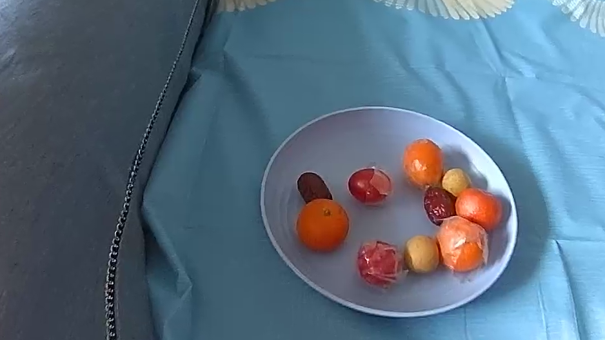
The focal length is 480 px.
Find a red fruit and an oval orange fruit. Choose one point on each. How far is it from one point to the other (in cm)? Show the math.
Red fruit: at (369, 186), depth: about 36.5 cm
Oval orange fruit: at (323, 224), depth: about 34.3 cm
Offset across the image: about 4.7 cm
Depth offset = 36.5 - 34.3 = 2.2 cm
Total distance = sqrt(offset across the image^2 + depth offset^2) = sqrt(4.7^2 + 2.2^2) = 5.2 cm
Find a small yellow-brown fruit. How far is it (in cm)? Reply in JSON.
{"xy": [420, 250], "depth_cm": 33.4}
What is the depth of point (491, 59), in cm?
49.6
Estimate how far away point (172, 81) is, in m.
0.43
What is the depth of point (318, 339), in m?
0.32
